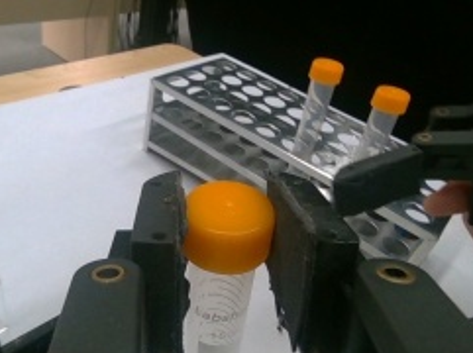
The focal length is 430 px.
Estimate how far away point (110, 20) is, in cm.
175.1
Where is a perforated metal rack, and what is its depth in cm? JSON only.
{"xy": [224, 112], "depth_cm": 33.1}
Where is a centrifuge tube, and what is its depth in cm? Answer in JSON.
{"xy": [326, 69], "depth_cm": 28.5}
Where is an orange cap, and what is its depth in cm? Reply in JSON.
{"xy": [230, 216], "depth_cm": 9.7}
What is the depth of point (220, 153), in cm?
34.2
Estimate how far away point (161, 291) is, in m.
0.077
